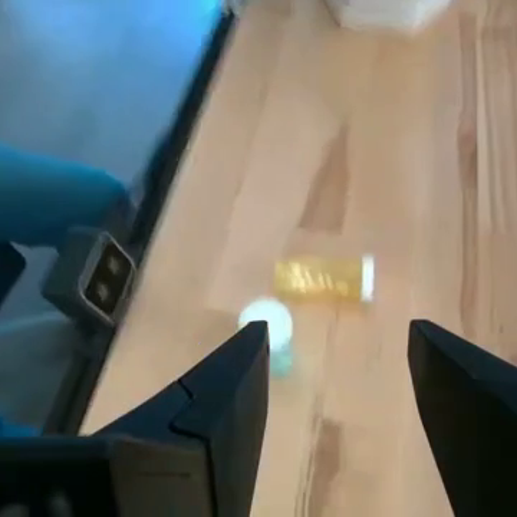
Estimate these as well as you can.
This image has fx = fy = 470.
fingertip approach offset of the yellow bottle: 19.3 centimetres
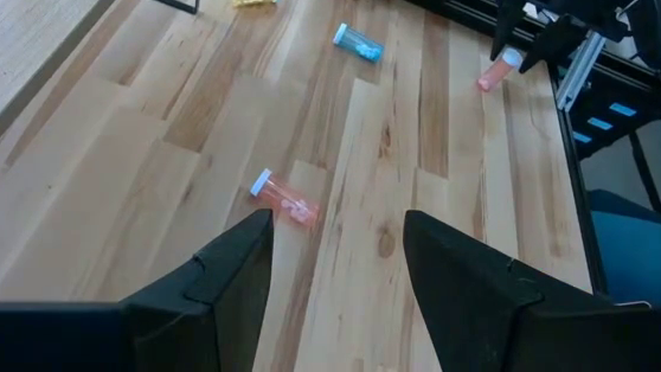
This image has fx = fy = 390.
fingertip approach offset of the pink bottle at 269,188: 22.9 centimetres
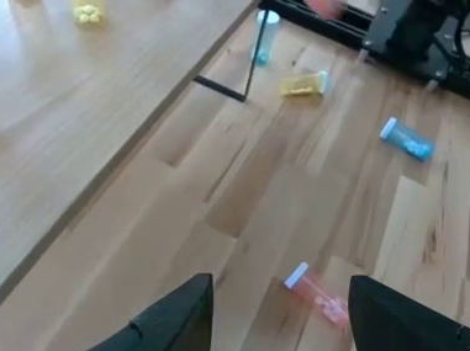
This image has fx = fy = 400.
fingertip approach offset of the white cap at 291,281: 21.2 centimetres
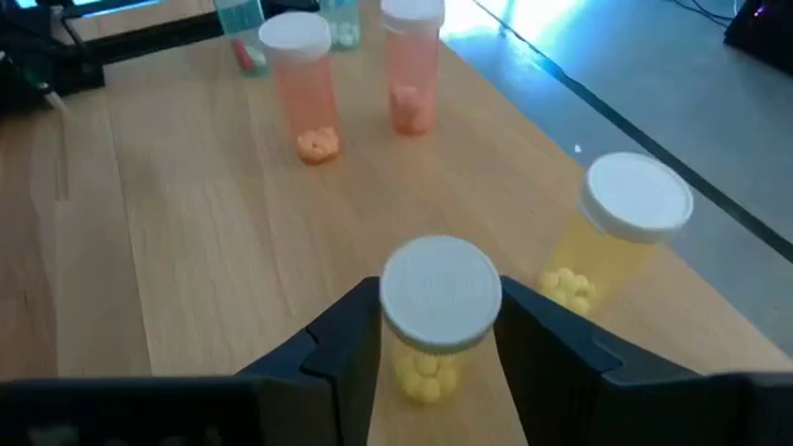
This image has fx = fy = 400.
fingertip approach offset of the pink bottle at 295,32: 6.7 centimetres
